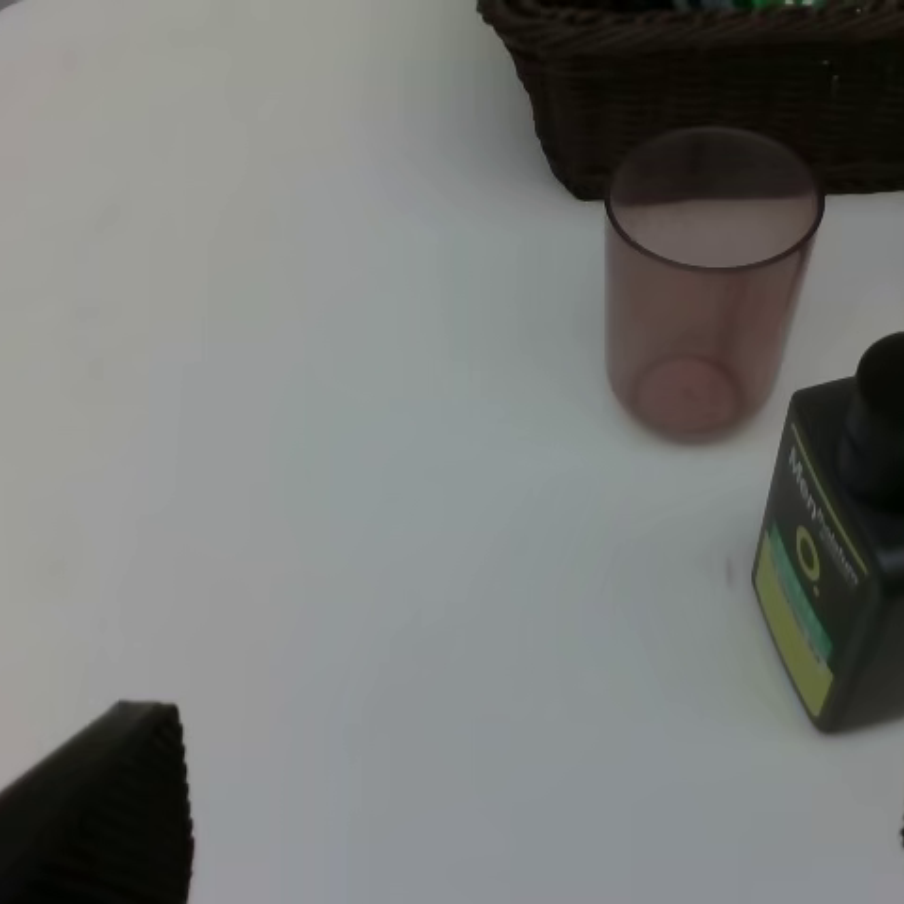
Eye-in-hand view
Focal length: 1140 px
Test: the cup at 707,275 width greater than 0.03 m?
Yep
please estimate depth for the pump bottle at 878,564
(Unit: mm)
Close to 269 mm.
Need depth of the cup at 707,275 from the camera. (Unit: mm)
The cup at 707,275 sits about 334 mm away.
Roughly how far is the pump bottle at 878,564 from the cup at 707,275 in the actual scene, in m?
They're about 0.11 m apart.
